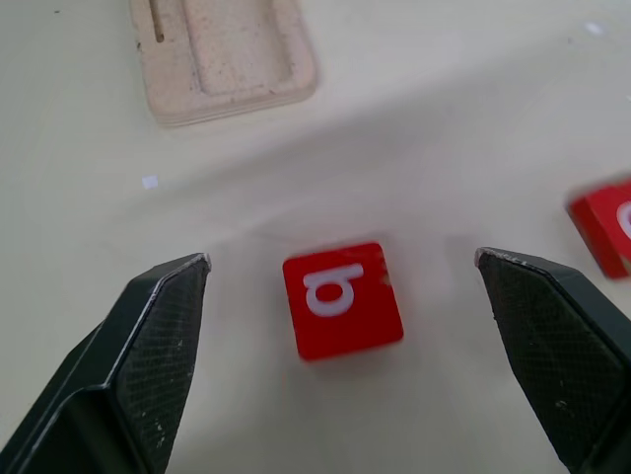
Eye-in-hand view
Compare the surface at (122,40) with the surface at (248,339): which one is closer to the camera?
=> That's the surface at (248,339).
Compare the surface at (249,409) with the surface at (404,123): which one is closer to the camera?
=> That's the surface at (249,409).
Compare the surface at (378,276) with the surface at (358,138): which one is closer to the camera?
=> That's the surface at (378,276).
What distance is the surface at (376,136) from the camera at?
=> I'd say 13.9cm.
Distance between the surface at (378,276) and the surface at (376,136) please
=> Roughly 5.4cm.
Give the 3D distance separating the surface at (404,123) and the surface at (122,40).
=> About 11.0cm, straight-line.
